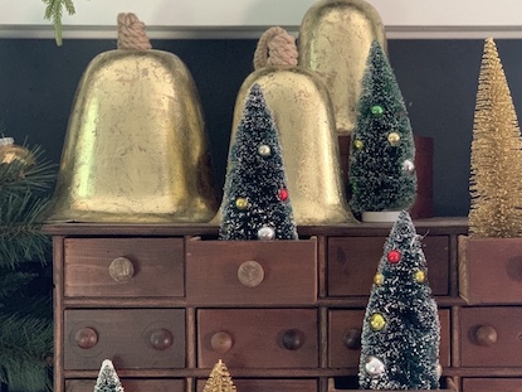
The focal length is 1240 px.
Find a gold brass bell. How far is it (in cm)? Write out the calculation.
Pixel: (135, 143)
Endpoints: (130, 221), (140, 24)
Span in the image = √((140 - 130)² + (221 - 24)²) = 197 px
True span ≈ 25.6 cm
Distance from the camera = focal length × true span / span in the image = 1240 × 25.6 / 197 = 161.1 cm
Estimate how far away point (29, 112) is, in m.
1.805
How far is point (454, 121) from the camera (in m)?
1.814
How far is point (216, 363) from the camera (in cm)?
149.6
